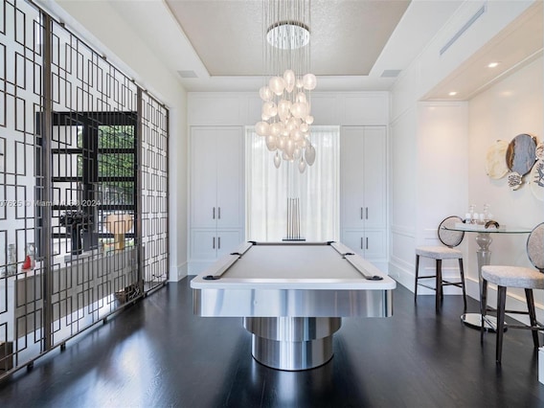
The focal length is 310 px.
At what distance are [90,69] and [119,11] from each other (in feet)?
2.42

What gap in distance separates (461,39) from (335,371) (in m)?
3.41

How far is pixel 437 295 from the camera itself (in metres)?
3.59

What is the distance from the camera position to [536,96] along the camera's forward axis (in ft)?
9.73

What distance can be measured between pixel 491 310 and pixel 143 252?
435cm

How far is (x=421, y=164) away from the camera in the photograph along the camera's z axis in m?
4.21

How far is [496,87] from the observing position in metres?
3.56

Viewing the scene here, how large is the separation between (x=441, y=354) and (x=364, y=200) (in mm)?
3217

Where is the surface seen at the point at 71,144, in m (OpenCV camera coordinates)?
(-1.95, -0.58, 3.05)

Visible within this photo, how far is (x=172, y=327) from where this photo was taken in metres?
3.19

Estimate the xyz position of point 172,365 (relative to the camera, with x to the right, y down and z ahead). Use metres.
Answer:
(-0.77, 1.26, 2.41)

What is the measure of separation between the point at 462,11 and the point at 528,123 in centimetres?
134

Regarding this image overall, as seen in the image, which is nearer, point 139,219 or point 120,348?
point 120,348

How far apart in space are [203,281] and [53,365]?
1600 mm

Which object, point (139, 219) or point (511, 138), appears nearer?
point (511, 138)

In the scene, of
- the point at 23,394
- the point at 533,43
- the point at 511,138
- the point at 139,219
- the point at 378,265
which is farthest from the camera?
the point at 378,265

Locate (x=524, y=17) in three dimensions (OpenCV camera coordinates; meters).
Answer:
(1.97, -1.45, 2.29)

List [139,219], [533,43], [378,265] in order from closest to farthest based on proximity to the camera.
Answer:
[533,43], [139,219], [378,265]

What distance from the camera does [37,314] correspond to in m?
2.61

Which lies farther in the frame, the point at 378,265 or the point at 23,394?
the point at 378,265

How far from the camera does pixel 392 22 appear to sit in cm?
341

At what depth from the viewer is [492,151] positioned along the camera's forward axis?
140 inches

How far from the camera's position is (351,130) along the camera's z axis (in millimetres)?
5426
